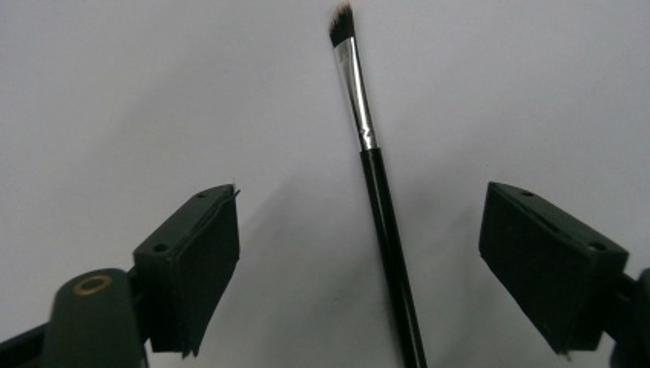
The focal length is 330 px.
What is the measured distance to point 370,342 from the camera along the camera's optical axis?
116 millimetres

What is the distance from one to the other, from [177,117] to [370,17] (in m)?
0.082

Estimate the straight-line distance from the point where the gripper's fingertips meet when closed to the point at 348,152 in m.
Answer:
0.020

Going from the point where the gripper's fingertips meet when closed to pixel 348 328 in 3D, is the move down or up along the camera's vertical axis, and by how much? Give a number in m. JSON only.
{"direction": "down", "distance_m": 0.043}

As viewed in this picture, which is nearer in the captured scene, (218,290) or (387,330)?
(218,290)

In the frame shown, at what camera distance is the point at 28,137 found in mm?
133

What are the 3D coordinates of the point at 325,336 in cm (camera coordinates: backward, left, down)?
(-11.7, 0.0, 5.4)

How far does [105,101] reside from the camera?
0.131 m

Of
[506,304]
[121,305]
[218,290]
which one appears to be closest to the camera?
[121,305]

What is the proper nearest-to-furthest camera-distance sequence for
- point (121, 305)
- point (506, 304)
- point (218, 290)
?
point (121, 305)
point (218, 290)
point (506, 304)

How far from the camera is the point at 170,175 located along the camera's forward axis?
0.126 meters

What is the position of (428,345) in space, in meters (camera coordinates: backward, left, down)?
(-0.113, -0.035, 0.055)

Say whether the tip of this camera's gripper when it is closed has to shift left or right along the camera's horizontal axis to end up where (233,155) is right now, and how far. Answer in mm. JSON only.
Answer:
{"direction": "left", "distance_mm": 44}

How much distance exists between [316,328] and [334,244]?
3.0cm

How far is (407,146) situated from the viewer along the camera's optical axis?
0.118 metres

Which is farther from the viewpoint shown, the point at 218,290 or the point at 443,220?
the point at 443,220

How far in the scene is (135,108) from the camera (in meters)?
0.129

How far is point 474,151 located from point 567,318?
62 mm

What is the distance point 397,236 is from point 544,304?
48 mm

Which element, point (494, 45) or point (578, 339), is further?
point (494, 45)

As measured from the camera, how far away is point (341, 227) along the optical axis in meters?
0.119

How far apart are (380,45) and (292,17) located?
0.035m

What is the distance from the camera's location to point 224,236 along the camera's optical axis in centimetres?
8.4

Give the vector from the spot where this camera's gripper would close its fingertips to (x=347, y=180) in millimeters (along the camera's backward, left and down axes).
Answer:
(-6, 2, -9)

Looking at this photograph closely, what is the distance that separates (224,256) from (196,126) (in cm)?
6.3

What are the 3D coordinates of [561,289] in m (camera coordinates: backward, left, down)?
(-0.068, -0.049, 0.022)

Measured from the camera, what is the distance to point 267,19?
127mm
